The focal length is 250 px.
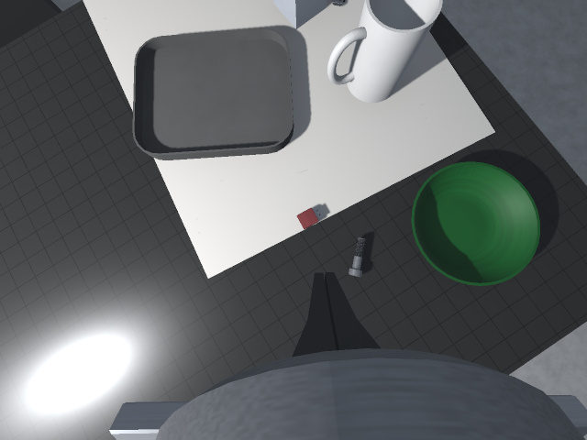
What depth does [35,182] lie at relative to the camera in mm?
345

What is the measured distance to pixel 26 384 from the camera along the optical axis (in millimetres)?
313

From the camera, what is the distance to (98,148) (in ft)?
1.14

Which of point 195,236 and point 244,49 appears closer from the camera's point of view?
point 195,236

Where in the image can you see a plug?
[310, 217]

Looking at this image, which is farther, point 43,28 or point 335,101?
point 43,28

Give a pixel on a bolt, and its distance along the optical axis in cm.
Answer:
(358, 258), 30.3 cm

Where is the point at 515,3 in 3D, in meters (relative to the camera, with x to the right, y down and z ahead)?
(1.161, -1.137, 1.321)

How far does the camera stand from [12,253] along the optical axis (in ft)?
1.10

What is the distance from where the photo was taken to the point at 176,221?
0.33 metres

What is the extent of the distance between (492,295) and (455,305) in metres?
0.05

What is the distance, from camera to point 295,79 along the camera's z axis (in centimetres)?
34.5

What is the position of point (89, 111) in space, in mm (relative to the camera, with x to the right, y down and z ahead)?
(-287, -153, 354)

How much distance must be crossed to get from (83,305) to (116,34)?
0.38 meters

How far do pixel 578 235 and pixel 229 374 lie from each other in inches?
17.99

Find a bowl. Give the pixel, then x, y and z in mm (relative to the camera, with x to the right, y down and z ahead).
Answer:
(475, 224), at (224, 5, 310)

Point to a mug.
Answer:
[383, 46]

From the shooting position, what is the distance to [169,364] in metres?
0.31

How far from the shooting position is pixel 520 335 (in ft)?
0.97

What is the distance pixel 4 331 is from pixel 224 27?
0.50m

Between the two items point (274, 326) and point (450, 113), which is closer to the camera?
point (274, 326)

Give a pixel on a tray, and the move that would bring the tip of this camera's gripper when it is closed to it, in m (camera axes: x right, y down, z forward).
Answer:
(213, 94), offset (-0.122, -0.196, 0.242)
